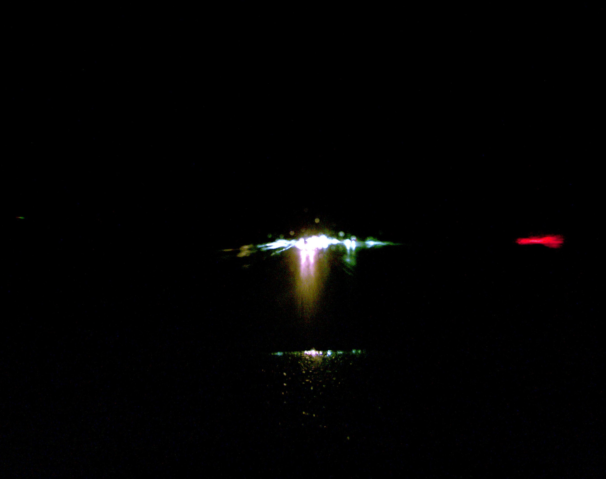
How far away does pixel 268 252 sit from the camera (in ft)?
83.6

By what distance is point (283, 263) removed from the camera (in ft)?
51.5

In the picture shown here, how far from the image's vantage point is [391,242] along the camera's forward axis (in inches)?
1434

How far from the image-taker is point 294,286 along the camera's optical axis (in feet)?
25.3

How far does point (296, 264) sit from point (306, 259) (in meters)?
2.81

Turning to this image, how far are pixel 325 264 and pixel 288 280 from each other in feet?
17.8

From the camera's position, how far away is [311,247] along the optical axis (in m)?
36.2

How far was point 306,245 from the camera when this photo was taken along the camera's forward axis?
3399 cm

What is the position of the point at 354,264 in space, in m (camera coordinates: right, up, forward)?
(3.14, -1.42, 13.27)

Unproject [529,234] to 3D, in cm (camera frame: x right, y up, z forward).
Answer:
(2711, 90, 2559)

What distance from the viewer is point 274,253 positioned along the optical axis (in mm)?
30892

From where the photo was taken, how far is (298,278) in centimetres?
932

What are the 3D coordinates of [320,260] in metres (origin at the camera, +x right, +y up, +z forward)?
(1.30, -1.46, 16.90)

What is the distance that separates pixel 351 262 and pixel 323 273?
4907 mm

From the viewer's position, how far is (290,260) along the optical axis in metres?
17.4
